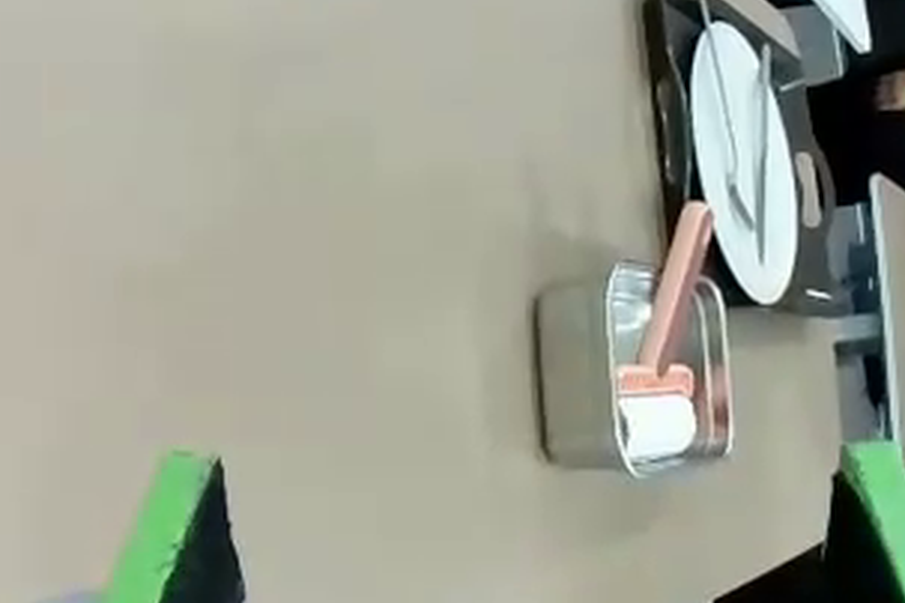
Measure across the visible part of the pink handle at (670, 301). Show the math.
True span ≈ 10.5 cm
Opposite edges: (651, 367), (701, 204)
Apparent span = √((701 - 651)² + (367 - 204)²) = 170 px
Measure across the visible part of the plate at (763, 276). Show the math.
True span ≈ 25.6 cm
Opposite edges: (721, 23), (767, 303)
Apparent span = √((767 - 721)² + (303 - 23)²) = 284 px
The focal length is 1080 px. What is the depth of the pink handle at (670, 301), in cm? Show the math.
Depth = focal length × true span / apparent span = 1080 × 10.5 / 170 = 66.7 cm
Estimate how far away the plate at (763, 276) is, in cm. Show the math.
Depth = focal length × true span / apparent span = 1080 × 25.6 / 284 = 97.4 cm
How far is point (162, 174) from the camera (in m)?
0.415
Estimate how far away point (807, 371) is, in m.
1.094
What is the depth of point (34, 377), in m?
0.346
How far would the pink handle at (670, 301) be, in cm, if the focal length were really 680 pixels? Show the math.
Depth = focal length × true span / apparent span = 680 × 10.5 / 170 = 42.0 cm
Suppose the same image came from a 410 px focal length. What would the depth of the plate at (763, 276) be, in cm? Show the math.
Depth = focal length × true span / apparent span = 410 × 25.6 / 284 = 37.0 cm
